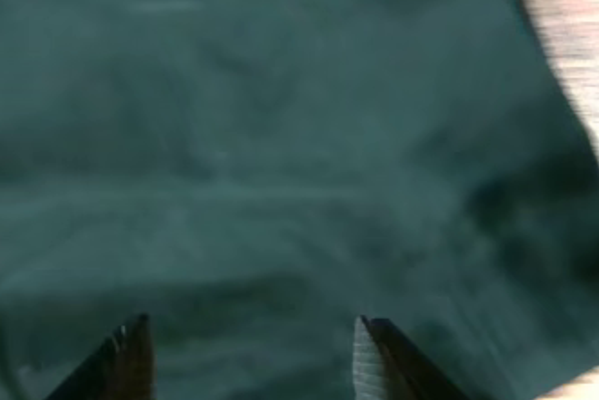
**Which way is the black fabric near (122, 75), left or right of the gripper jaws?**
Left for the black fabric near (122, 75).

**In its own camera frame, must the tool tip rise or drop to point straight at the black fabric near (122, 75)?**
Move up in the image.

